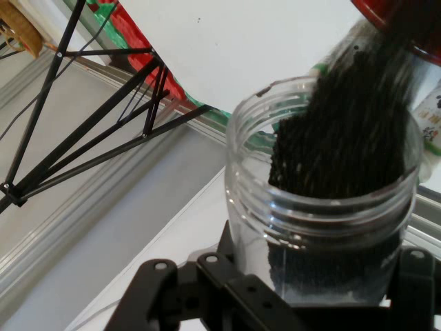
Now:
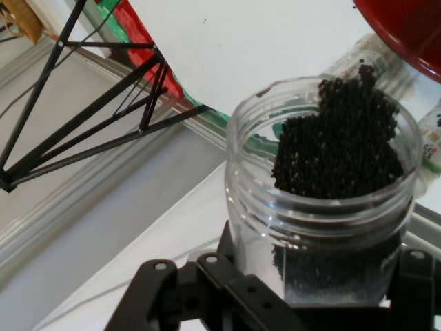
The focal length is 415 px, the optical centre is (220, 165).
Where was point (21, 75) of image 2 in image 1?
[24, 89]
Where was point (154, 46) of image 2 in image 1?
[152, 50]
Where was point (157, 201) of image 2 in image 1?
[167, 204]
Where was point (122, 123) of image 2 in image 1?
[126, 129]
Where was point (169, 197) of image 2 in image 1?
[179, 199]
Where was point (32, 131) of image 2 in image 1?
[39, 143]
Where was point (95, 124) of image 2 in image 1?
[100, 132]
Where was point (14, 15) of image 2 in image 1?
[14, 30]
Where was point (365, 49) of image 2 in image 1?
[359, 36]
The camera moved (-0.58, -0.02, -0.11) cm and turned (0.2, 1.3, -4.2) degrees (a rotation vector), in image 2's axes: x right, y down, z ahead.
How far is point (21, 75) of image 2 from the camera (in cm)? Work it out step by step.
Same point in image 1: (24, 89)
Lens distortion: small
Without the rotation = (24, 89) rotated by (-0.2, -1.3, 4.2) degrees = (19, 75)
Parallax in x = 19 − 21 = -2 px, too small to triangulate
Depth ≈ 224.3 cm
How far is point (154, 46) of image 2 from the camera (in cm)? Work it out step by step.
Same point in image 1: (152, 50)
Lens distortion: small
Without the rotation = (152, 50) rotated by (-0.2, -1.3, 4.2) degrees = (151, 46)
Parallax in x = 151 − 154 = -3 px, too small to triangulate
Depth ≈ 95.8 cm
